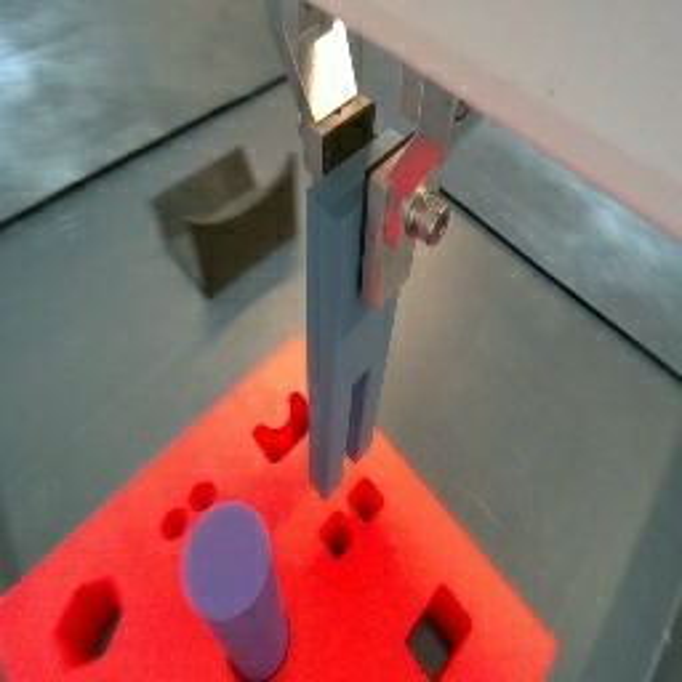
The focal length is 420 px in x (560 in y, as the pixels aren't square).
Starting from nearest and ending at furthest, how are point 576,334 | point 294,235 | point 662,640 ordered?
point 662,640 → point 576,334 → point 294,235

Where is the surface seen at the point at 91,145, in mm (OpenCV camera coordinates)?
(-294, -182, 505)

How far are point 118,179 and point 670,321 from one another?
60.9 cm

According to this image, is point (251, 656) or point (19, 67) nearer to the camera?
point (251, 656)

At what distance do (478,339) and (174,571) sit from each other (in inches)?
11.74

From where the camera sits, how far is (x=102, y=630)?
0.263m

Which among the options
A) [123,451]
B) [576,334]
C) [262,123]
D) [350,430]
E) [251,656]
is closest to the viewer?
[251,656]

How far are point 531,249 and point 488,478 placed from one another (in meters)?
0.215

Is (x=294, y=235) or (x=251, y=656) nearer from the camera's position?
(x=251, y=656)

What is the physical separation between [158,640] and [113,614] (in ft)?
0.183

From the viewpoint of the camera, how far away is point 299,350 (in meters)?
0.327

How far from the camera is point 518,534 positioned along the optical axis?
31.0 centimetres

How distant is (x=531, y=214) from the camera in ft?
1.475

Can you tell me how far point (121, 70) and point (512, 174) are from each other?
48.7cm

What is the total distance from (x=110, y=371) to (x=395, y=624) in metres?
0.295

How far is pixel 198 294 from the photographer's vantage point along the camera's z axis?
1.391 feet

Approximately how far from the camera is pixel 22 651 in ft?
0.739

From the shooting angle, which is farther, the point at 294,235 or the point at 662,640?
the point at 294,235

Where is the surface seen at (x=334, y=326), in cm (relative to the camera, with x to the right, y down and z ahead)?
(0.1, -0.5, 15.1)

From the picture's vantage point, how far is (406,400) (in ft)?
1.199

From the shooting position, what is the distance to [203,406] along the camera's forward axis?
1.183ft

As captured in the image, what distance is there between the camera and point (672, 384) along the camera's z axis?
37.5cm

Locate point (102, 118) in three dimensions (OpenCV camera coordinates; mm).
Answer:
(-285, -209, 511)
